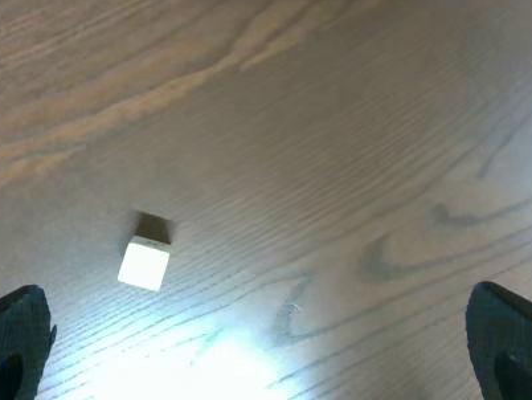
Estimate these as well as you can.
Estimate the left/right move needed to align the gripper with the white block at pixel [142, 268].
Answer: 8.1 cm left
What is the distance between the camera and the white block at pixel [142, 268]?
Answer: approx. 31.4 cm
